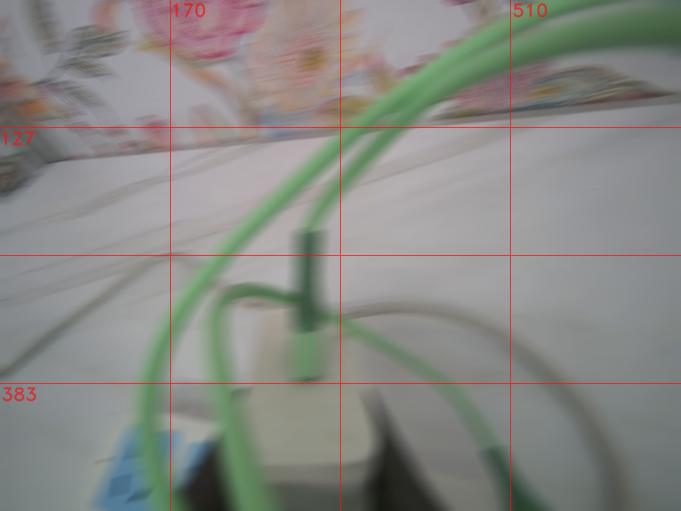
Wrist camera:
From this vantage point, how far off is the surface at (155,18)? Looks like 29.0 centimeters.
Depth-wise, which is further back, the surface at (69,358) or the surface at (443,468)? The surface at (69,358) is more distant.
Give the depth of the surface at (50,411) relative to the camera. 18.3 centimeters, roughly.
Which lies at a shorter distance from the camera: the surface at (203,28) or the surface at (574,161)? The surface at (574,161), it seems.
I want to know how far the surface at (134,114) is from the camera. Somewhere near 38.4 centimeters.
